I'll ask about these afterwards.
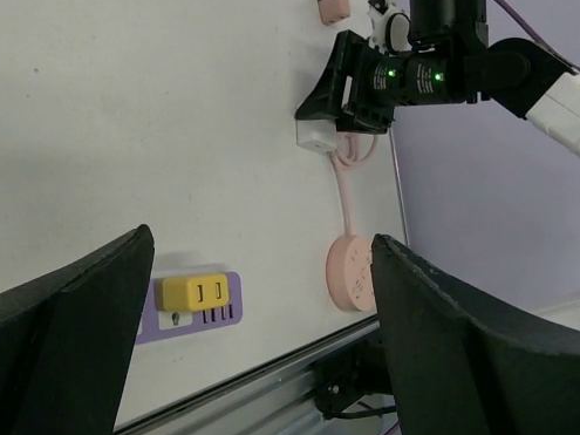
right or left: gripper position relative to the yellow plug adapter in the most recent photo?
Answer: right
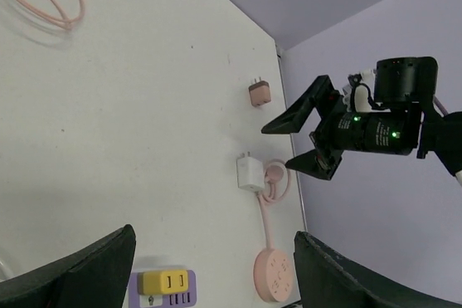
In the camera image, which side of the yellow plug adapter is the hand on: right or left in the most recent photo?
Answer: right
